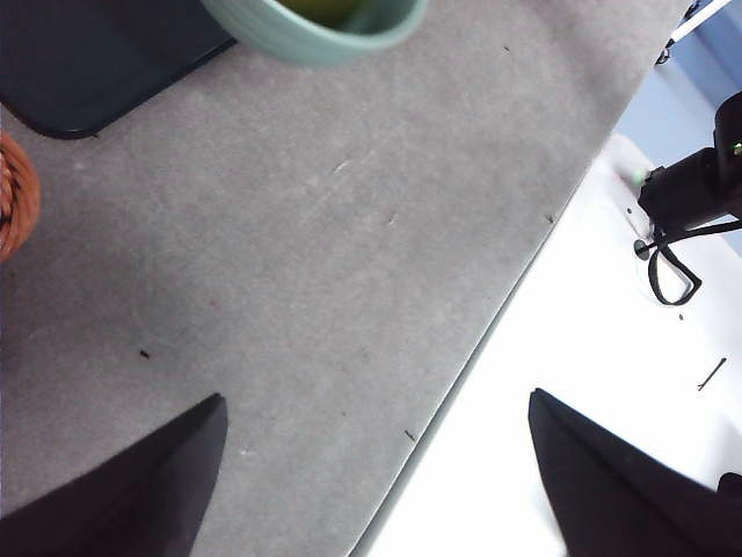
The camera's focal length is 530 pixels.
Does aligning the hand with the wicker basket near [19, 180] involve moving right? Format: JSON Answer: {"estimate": false}
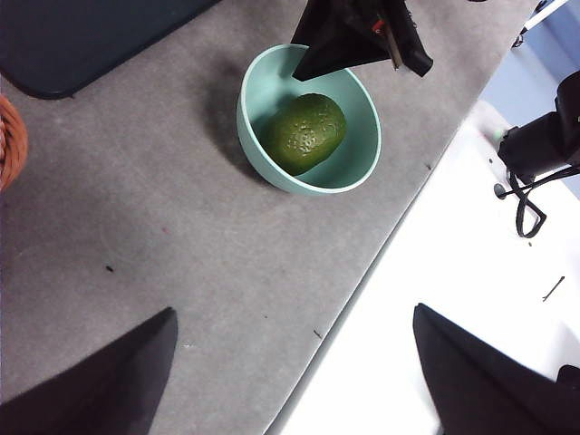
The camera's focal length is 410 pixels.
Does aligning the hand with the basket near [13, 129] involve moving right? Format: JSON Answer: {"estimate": false}
